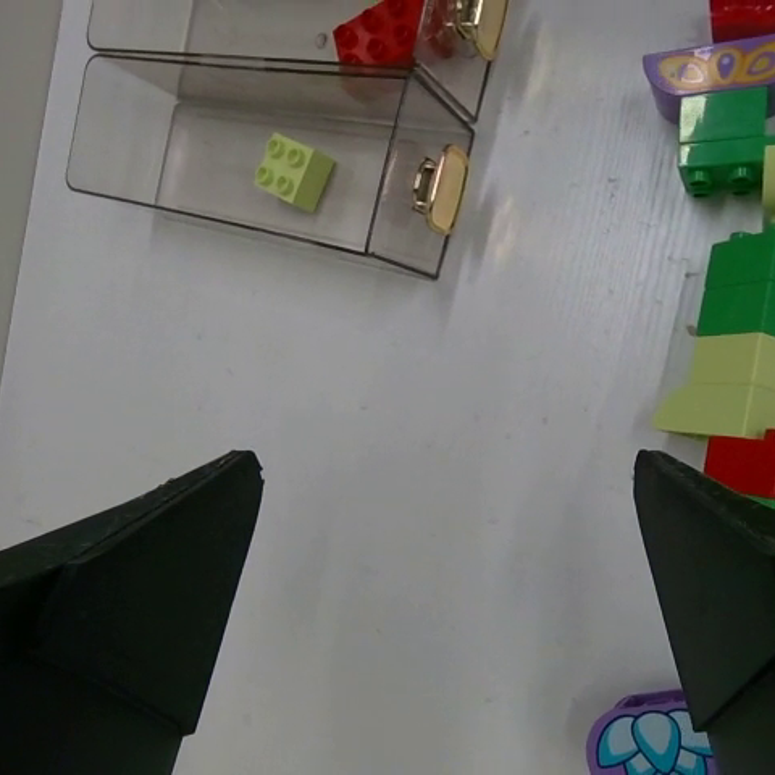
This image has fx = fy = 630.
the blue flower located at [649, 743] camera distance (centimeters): 24.8
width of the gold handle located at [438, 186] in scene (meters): 0.024
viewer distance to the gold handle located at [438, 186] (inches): 11.1
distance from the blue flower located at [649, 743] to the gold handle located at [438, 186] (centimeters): 24.8
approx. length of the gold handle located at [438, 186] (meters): 0.036
